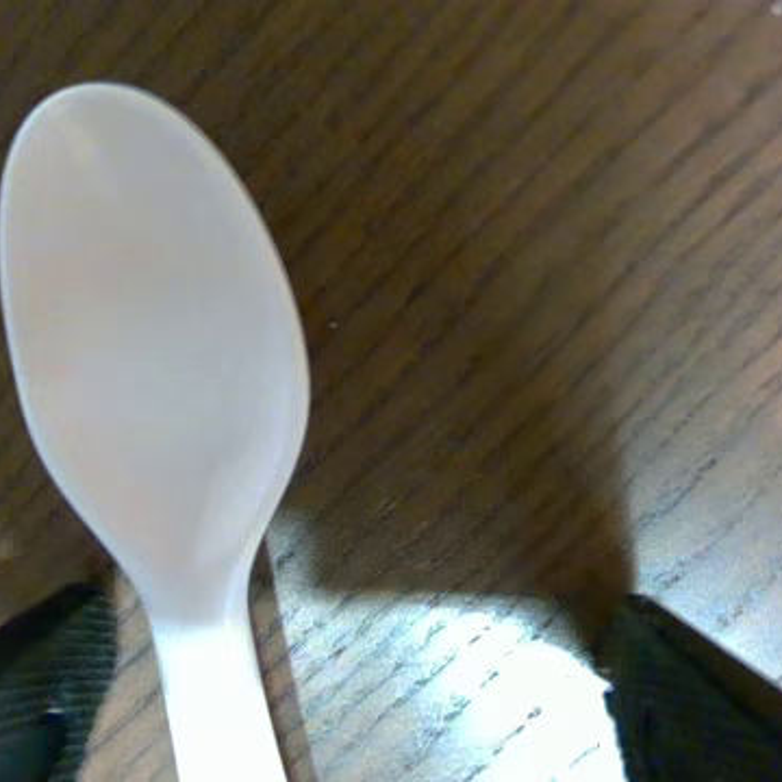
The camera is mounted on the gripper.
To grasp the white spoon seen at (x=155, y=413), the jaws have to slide left.
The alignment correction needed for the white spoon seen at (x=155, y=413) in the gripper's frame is 25 millimetres to the left and 32 millimetres up.
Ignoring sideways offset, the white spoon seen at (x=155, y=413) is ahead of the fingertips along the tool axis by 6 millimetres.
